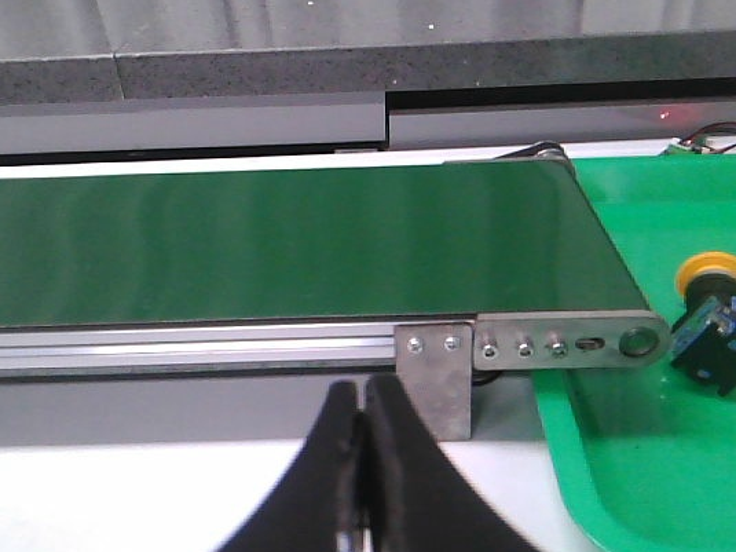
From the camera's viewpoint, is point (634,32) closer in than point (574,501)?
No.
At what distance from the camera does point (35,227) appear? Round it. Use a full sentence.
In this image, the depth of point (35,227) is roughly 0.37 m.
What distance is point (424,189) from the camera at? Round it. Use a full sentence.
Seen from the camera, point (424,189) lies at a depth of 0.39 m.
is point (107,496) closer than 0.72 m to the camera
Yes.
